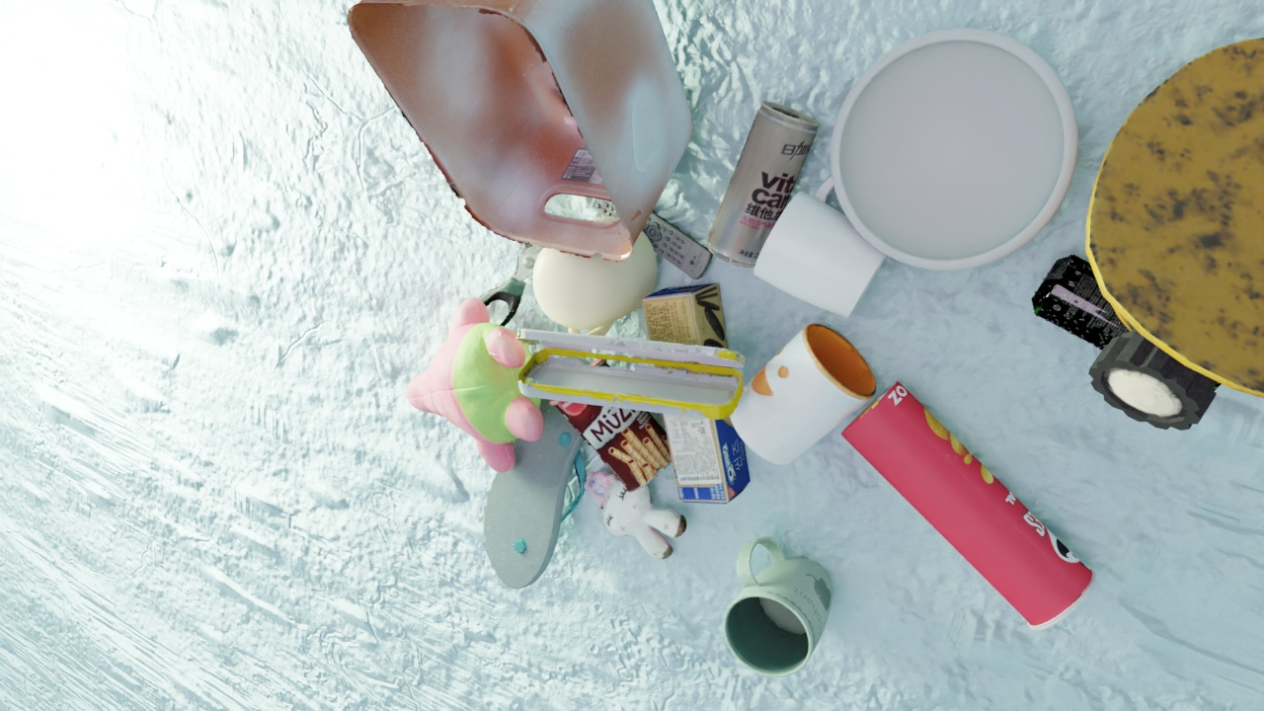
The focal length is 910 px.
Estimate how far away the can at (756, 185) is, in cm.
78.7
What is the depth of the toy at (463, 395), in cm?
96.9
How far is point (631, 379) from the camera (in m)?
0.78
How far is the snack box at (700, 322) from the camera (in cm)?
86.7
